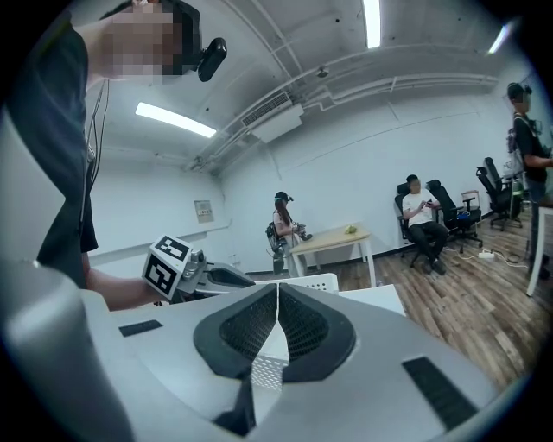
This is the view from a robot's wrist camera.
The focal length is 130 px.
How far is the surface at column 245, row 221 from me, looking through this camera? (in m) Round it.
3.1
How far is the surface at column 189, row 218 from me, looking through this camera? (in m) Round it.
2.5
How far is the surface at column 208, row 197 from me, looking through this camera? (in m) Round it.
3.0
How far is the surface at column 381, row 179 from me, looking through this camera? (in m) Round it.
1.8
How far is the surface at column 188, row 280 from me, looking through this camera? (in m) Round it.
0.2
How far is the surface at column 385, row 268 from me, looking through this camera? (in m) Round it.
1.6
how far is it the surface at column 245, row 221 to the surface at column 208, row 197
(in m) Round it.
1.1
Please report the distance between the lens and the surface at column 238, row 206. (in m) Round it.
3.2
